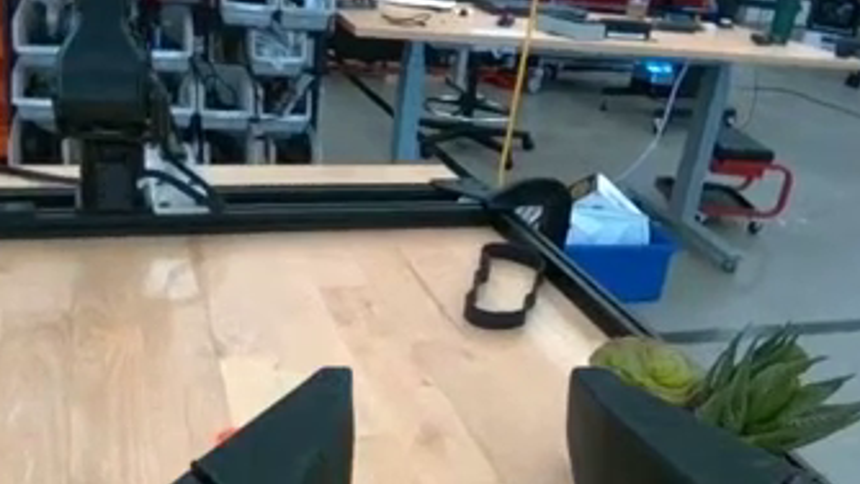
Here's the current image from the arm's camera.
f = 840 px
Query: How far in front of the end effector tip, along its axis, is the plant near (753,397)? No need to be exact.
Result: about 0.27 m
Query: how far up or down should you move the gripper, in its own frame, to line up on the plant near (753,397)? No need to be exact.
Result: down by 0.15 m
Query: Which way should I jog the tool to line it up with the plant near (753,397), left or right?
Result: right
